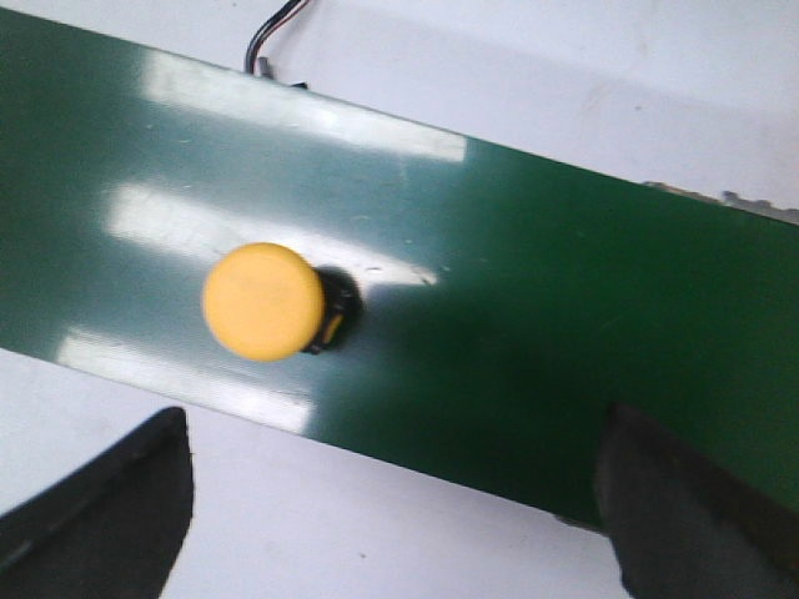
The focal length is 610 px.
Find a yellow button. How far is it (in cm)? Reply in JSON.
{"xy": [262, 293], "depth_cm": 18.4}
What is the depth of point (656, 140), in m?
0.330
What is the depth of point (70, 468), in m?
0.342
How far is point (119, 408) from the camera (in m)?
0.342
